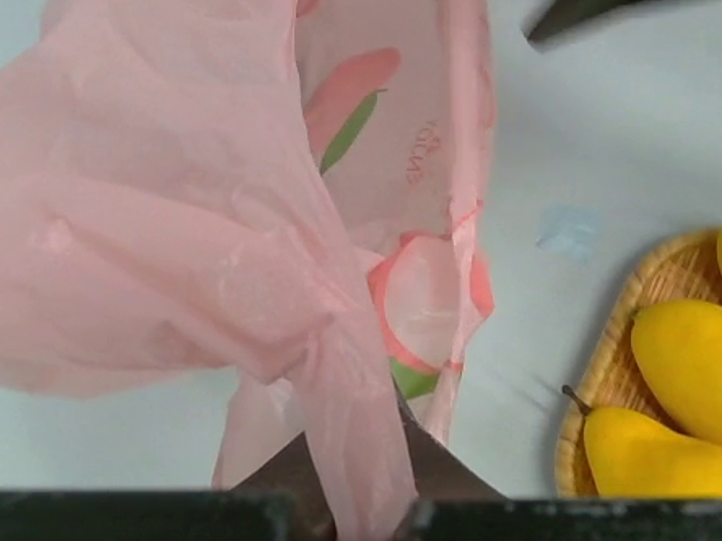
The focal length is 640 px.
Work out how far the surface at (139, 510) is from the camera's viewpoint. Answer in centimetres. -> 3 cm from the camera.
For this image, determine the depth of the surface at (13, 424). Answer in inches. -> 15 in.
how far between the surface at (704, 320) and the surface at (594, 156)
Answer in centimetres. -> My estimate is 13 cm.
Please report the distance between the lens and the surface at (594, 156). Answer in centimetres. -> It's roughly 38 cm from the lens.
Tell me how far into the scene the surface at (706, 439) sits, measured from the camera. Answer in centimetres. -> Approximately 30 cm.
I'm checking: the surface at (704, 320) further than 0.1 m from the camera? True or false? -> true
